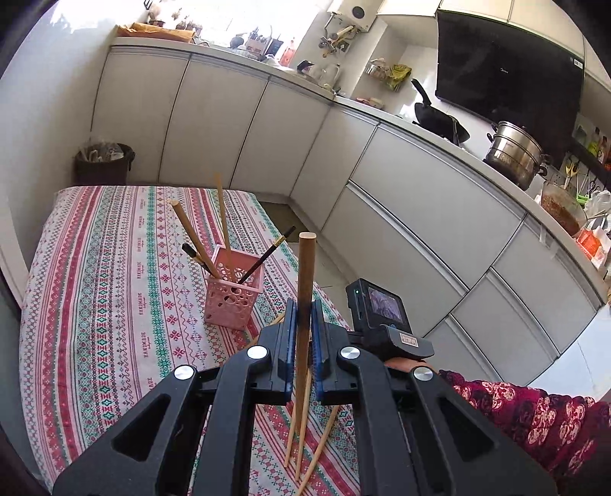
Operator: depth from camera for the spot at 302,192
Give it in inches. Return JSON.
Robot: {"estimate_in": 53.9}
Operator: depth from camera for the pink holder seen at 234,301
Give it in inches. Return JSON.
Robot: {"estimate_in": 12.1}
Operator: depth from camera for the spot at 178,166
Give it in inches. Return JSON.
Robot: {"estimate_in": 38.9}
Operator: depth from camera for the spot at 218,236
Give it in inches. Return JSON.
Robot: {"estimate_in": 19.8}
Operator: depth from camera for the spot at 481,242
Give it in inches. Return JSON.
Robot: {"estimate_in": 24.0}
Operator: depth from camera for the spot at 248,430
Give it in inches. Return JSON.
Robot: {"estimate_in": 1.9}
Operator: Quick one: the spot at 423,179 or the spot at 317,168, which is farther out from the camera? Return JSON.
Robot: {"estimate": "spot at 317,168"}
